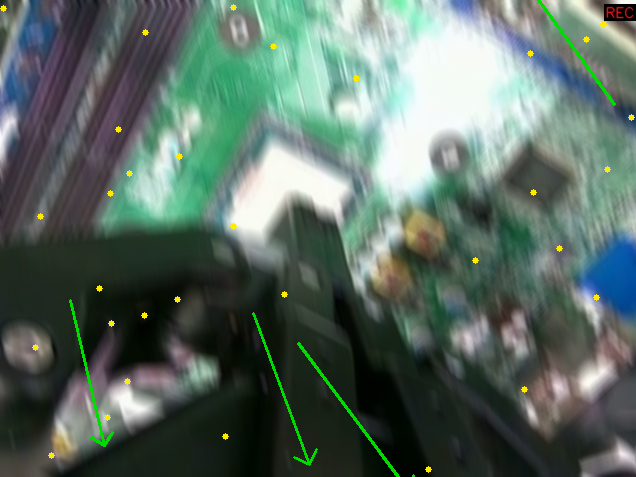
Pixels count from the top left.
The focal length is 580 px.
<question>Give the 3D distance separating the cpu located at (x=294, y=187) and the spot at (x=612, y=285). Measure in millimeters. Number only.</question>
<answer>110</answer>
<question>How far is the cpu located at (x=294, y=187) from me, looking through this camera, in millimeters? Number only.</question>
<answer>183</answer>
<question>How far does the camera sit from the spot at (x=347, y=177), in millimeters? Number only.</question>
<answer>184</answer>
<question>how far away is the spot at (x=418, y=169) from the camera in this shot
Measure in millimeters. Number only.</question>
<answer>189</answer>
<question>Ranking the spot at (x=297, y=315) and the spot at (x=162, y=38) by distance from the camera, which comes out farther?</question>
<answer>spot at (x=162, y=38)</answer>
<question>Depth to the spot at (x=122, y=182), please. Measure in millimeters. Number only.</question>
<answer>181</answer>
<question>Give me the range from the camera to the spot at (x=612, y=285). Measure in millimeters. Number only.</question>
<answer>198</answer>
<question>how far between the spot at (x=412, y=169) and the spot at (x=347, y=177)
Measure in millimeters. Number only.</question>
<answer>22</answer>
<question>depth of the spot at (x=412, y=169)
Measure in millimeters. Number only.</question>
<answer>189</answer>
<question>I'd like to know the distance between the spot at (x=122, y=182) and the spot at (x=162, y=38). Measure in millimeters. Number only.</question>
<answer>46</answer>
